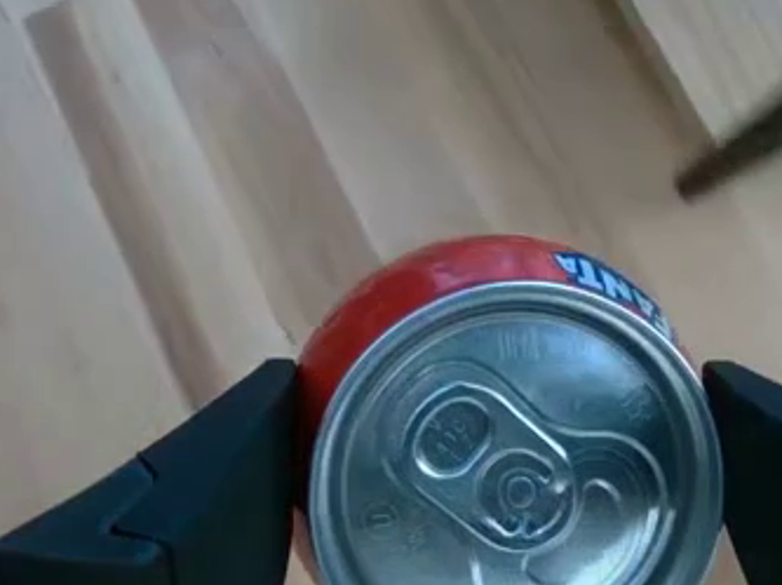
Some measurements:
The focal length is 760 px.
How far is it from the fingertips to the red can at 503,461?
17 mm.
